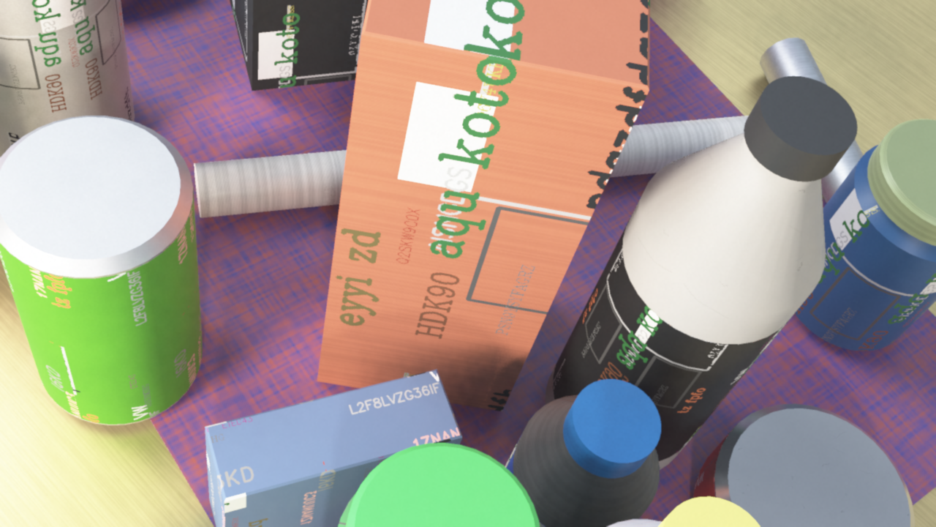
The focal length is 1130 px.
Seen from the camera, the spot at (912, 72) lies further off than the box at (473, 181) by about twelve inches.
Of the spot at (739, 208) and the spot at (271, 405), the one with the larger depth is the spot at (271, 405).
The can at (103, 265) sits fourteen inches from the camera.
